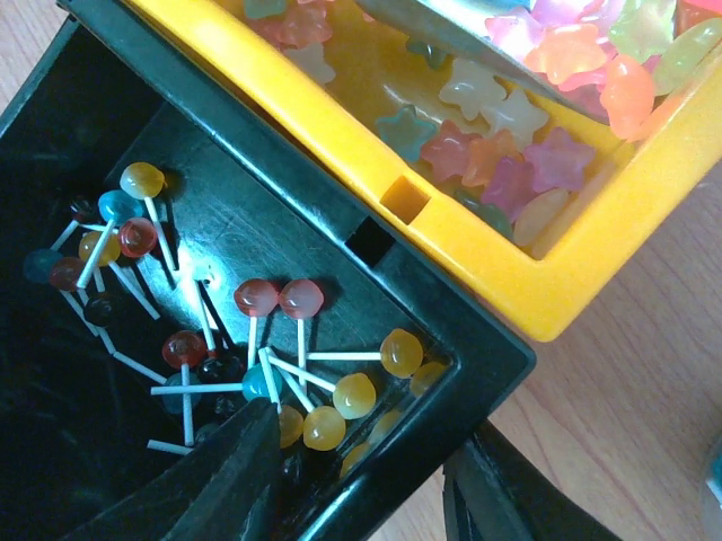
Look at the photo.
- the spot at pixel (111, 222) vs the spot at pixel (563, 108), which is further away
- The spot at pixel (111, 222)
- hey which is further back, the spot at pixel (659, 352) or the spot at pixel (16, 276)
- The spot at pixel (16, 276)
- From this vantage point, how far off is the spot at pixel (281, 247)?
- 16 centimeters
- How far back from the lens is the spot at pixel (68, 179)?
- 17 centimeters
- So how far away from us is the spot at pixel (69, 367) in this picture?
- 16 centimeters
